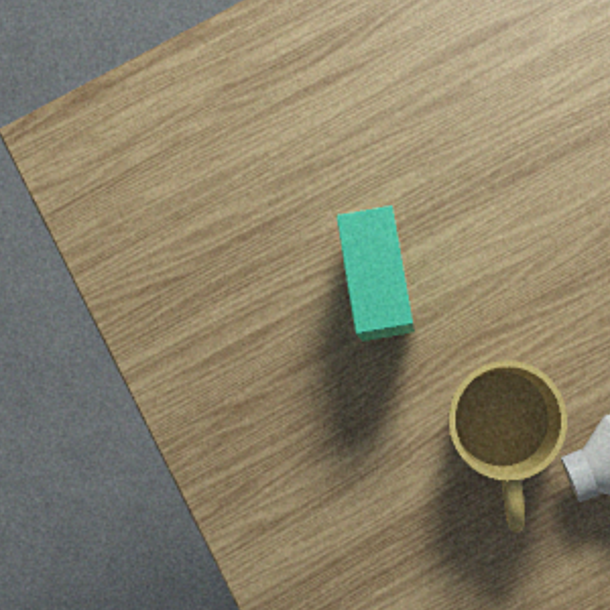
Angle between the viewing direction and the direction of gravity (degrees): 7
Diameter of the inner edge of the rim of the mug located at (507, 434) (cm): 6.4
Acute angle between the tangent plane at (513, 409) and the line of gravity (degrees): 90
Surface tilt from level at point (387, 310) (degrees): 0
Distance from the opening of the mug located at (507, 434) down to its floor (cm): 7.4
